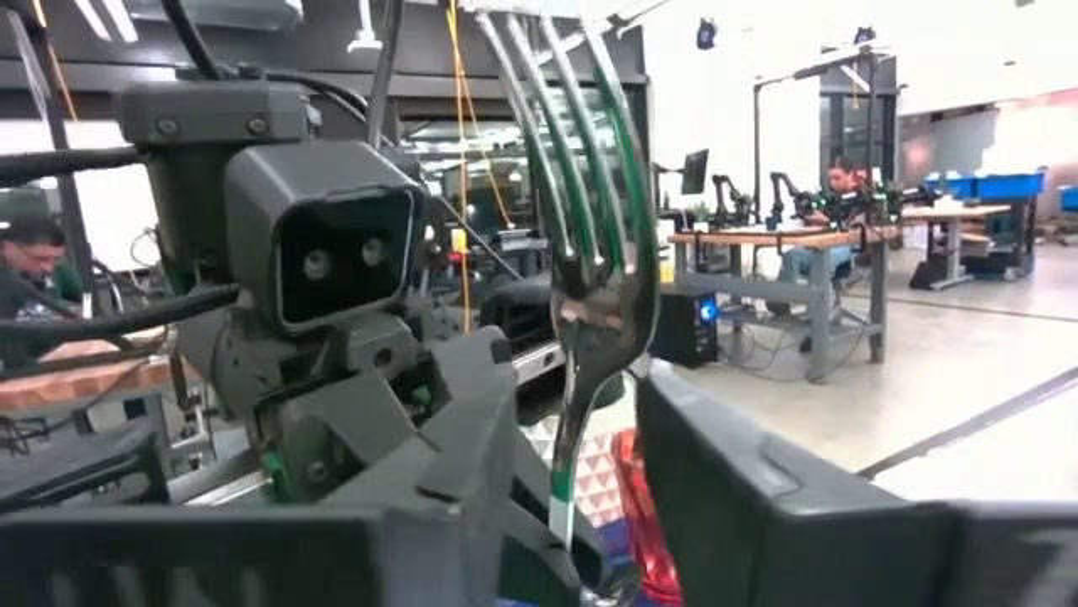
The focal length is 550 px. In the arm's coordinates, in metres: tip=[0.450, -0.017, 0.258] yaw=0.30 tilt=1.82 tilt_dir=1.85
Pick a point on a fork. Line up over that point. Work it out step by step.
Fork: pixel (581, 253)
Spot straight below the gripper: (590, 392)
Gap right in the picture ≈ -0.001 m
Gap up in the picture ≈ -0.005 m, after correcting for the viewing angle (in raw pixels, the point is above the landing spot)
Picture right, in the arm's axes = (cos(yaw), sin(yaw)) = (cos(0.30), sin(0.30)) = (0.955, 0.296)
Picture up, in the arm's axes = (-sin(yaw), cos(yaw)) = (-0.296, 0.955)
Move = gap right × picture right + gap up × picture up = -0.001 × (0.955, 0.296) + (-0.005) × (-0.296, 0.955) = (0.001, -0.005) m
Target = tip + move = (0.450, -0.017) + (0.001, -0.005) = (0.451, -0.022) m
Length of the move = √(0.001² + (-0.005)²) = 0.005 m
Lined up before moving (within 0.02 m)? 0.005 < 0.02, so yes
